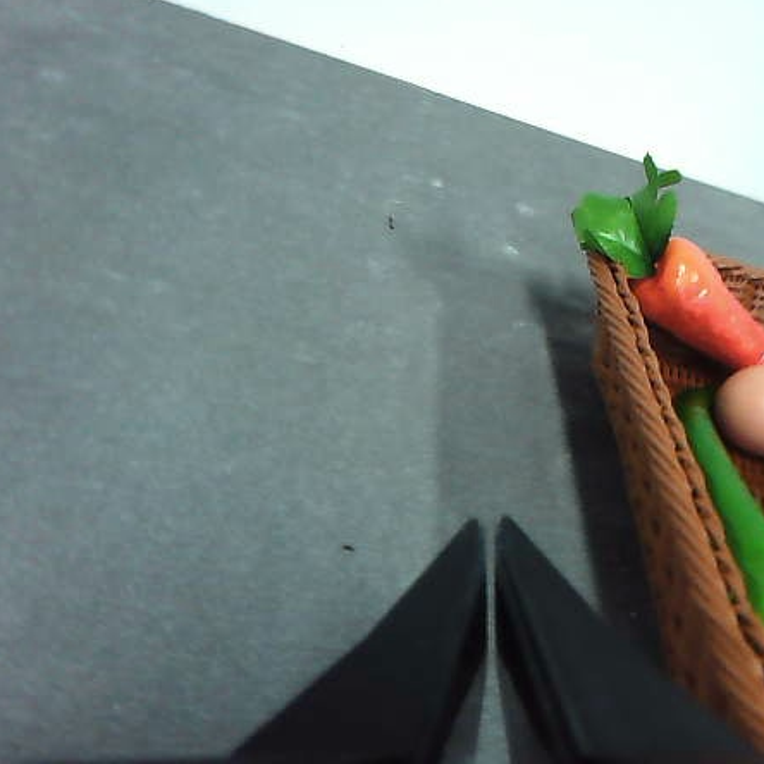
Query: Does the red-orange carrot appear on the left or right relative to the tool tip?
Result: right
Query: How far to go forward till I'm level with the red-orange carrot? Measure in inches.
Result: 10.2 inches
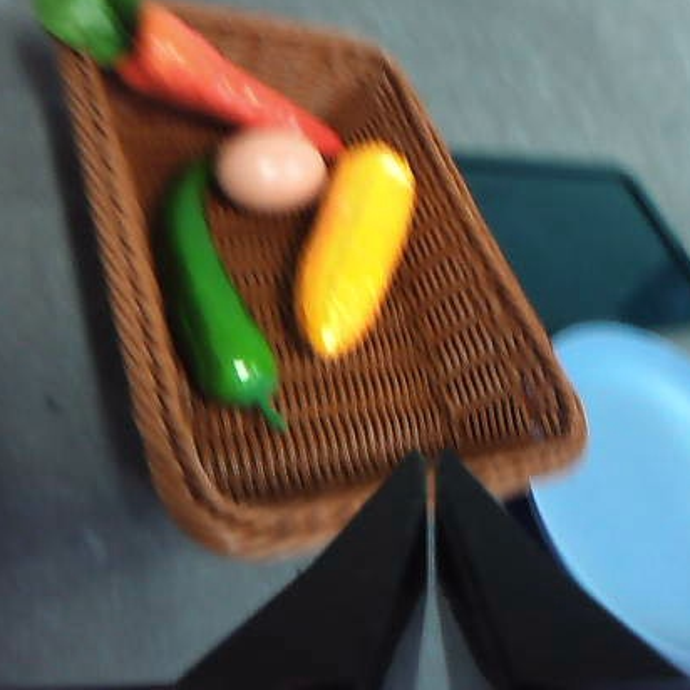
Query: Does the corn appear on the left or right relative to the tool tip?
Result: left
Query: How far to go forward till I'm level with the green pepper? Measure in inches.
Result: 7.1 inches
